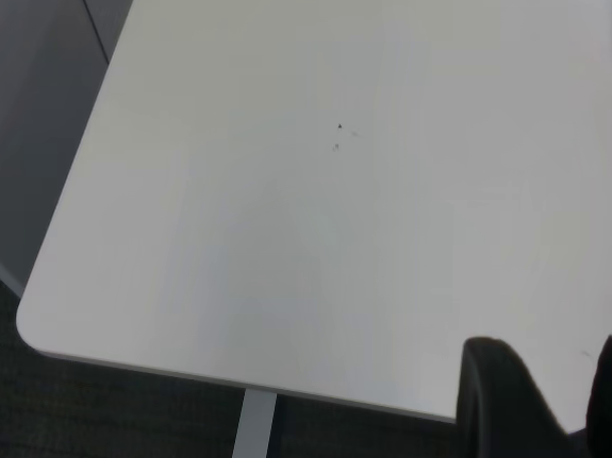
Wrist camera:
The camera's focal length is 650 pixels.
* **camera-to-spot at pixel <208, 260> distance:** 52 centimeters
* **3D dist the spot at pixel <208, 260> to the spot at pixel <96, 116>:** 18 centimeters
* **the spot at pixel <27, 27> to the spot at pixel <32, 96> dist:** 10 centimeters
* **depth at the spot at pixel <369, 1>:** 64 centimeters
